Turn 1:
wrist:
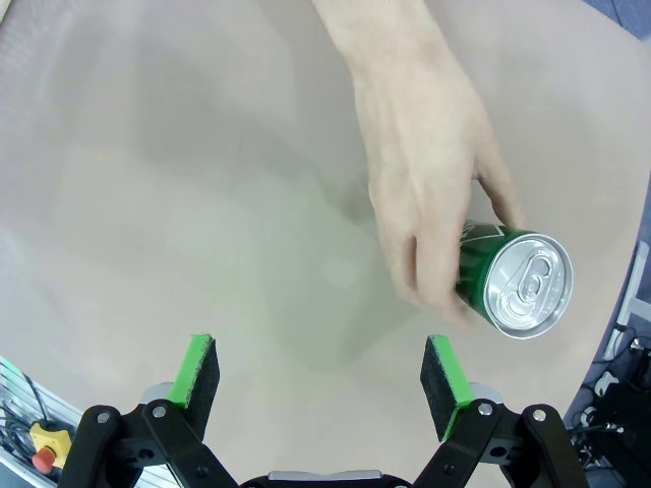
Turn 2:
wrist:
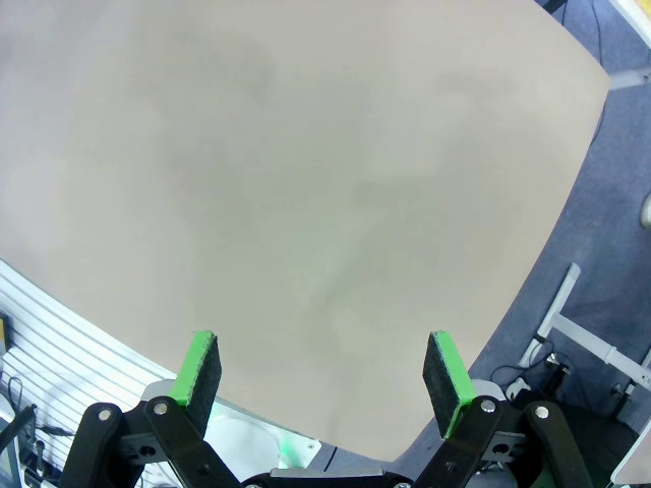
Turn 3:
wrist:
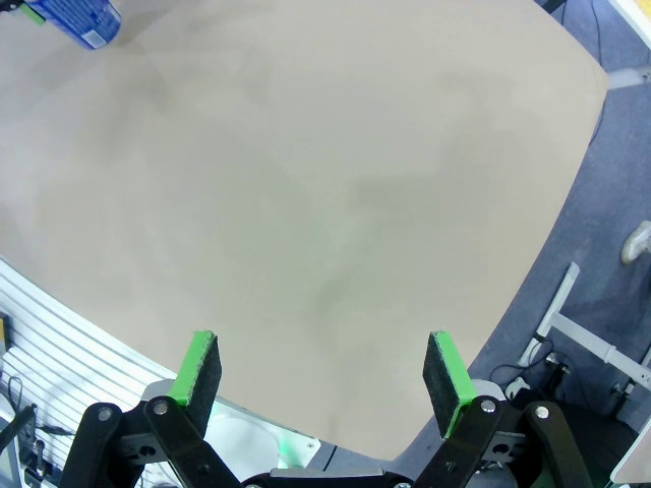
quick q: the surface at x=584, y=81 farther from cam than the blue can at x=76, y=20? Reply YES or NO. YES.
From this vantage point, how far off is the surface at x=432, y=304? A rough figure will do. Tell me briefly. 379 mm from the camera.
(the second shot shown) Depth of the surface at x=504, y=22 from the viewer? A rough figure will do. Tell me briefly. I'd say 328 mm.
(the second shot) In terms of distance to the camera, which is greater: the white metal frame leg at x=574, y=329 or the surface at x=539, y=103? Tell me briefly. The white metal frame leg at x=574, y=329 is farther.
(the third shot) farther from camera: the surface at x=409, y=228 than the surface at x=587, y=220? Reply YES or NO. NO.
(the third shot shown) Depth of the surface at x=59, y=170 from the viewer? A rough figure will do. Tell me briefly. Estimated at 322 mm.
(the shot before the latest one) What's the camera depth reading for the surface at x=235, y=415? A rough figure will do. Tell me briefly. Somewhere near 486 mm.
